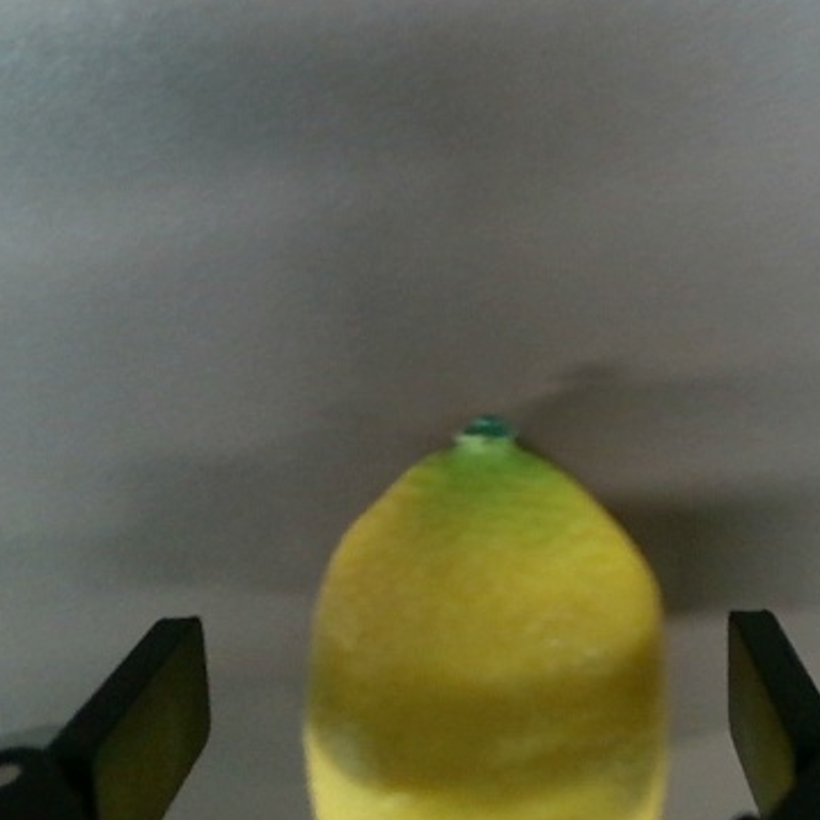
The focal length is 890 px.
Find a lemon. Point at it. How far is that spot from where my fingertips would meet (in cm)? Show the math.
Where the fingertips would meet: at (469, 626), depth ≈ 16.4 cm
Lemon: at (489, 653), depth ≈ 13.0 cm
Forward = object depth − fingertip depth = 13.0 − 16.4 = -3.4 cm
Right of the fingertips ≈ 0.5 cm
Down from the fingertips ≈ -0.8 cm
Total distance = √(forward² + right² + down²) = √((-3.4)² + 0.5² + (-0.8)²) = 3.5 cm
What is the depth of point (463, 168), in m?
0.148
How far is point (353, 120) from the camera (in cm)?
14.7
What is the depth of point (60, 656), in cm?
19.7
